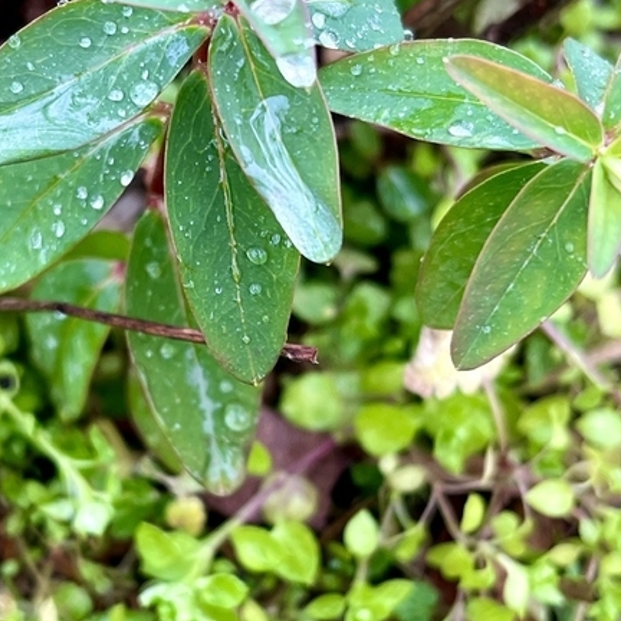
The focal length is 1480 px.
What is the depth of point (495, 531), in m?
0.28
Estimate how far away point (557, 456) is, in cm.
29.0
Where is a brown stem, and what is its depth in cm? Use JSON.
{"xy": [95, 319], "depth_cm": 24.2}
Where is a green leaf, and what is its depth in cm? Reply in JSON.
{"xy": [224, 243], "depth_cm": 20.9}
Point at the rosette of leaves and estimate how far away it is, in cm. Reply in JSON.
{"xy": [216, 117], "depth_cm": 20.5}
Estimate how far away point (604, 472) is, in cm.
28.9
